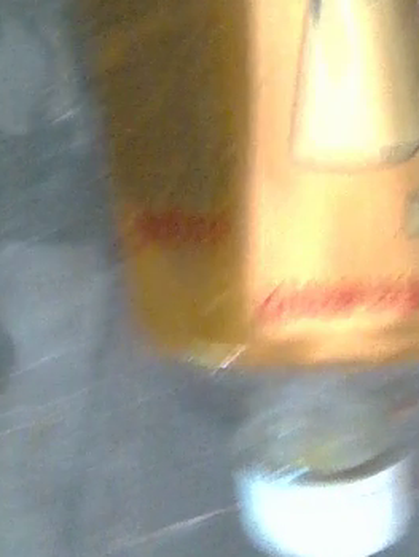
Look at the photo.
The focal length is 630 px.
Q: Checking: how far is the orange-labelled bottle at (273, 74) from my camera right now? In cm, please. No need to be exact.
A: 10 centimeters
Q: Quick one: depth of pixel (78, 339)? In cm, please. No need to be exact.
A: 15 centimeters
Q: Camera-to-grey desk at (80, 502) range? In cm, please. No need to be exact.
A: 15 centimeters
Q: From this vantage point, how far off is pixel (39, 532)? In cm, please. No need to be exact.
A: 15 centimeters
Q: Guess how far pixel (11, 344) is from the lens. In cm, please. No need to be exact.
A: 14 centimeters
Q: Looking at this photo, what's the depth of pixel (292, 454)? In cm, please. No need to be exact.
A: 16 centimeters
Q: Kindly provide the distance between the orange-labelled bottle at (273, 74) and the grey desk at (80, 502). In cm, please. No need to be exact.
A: 11 centimeters
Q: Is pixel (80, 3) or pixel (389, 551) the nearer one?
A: Pixel (80, 3)
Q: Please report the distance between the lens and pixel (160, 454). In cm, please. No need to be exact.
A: 16 centimeters
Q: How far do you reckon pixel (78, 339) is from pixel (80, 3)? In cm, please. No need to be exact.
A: 8 centimeters
